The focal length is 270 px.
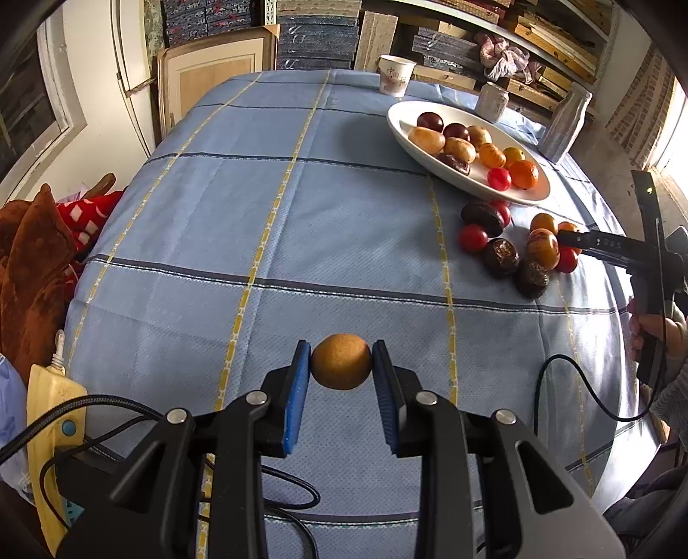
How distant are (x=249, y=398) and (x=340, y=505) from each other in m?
0.11

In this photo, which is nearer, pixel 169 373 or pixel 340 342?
pixel 340 342

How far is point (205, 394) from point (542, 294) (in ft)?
1.02

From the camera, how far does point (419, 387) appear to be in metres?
0.09

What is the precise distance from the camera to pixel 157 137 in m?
1.05

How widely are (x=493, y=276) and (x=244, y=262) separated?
0.730ft

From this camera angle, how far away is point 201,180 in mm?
247

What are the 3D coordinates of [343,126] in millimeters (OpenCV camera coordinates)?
(5, -224, 331)

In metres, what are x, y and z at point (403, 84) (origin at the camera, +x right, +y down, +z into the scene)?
(0.126, -0.399, 0.410)

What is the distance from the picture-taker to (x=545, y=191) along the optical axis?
26.4 centimetres

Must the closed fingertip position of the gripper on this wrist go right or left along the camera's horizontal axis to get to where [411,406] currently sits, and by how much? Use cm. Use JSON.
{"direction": "right", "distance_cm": 2.3}

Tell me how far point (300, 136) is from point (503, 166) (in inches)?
11.05

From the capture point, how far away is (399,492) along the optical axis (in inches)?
5.01

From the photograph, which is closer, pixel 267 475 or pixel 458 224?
pixel 267 475

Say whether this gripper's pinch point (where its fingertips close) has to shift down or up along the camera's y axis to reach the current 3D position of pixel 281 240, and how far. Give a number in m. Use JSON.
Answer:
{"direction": "up", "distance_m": 0.071}

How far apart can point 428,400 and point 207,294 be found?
6.84 inches

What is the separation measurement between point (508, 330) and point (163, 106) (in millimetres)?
1599

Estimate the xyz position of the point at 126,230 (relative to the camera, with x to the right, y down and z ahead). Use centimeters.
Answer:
(-22.2, -5.5, 20.4)

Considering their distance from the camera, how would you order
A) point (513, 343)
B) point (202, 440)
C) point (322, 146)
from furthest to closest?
point (322, 146) > point (513, 343) > point (202, 440)

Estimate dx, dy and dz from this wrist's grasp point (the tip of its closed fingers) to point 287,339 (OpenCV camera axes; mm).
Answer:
(-36, 4, 45)

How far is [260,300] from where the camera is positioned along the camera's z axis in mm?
189

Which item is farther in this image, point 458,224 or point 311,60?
point 311,60

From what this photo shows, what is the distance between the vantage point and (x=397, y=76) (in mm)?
392

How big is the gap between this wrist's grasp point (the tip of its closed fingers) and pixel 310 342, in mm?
50

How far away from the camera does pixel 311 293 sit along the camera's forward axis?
0.643 feet

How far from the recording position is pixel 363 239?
226 millimetres

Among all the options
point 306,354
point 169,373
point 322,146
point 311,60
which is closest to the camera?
point 306,354
